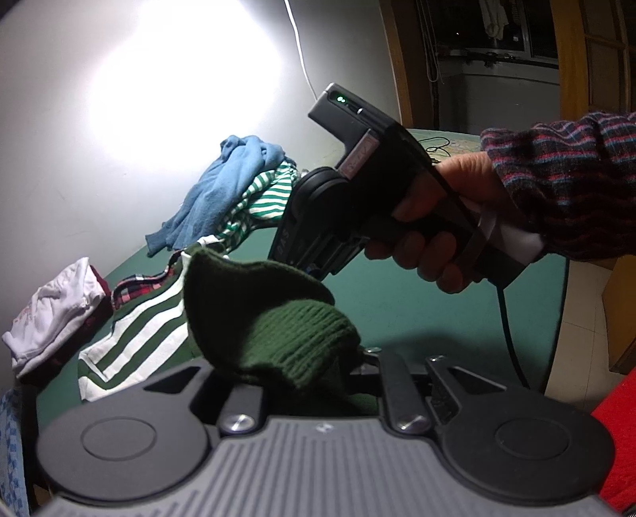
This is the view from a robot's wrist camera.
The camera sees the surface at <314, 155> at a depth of 99 centimeters.
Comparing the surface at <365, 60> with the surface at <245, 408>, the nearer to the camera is the surface at <245, 408>.
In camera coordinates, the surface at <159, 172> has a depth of 62 centimeters.
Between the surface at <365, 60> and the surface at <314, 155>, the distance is 54 centimeters.
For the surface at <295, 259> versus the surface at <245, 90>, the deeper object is the surface at <245, 90>.
